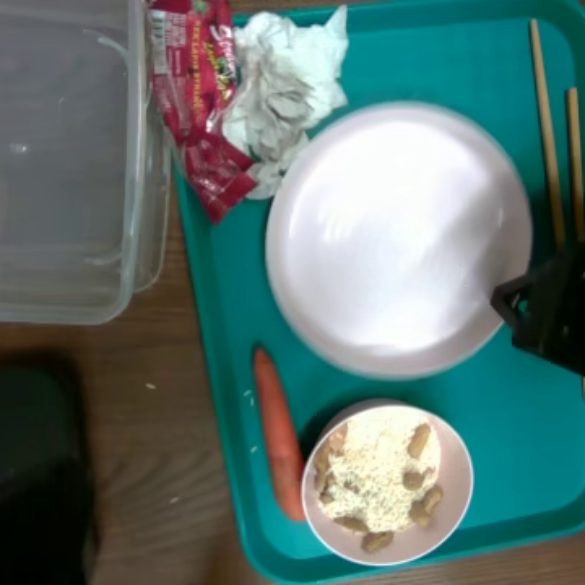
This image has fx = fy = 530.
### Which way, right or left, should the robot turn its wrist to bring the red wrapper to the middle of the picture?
left

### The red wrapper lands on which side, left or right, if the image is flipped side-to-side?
right

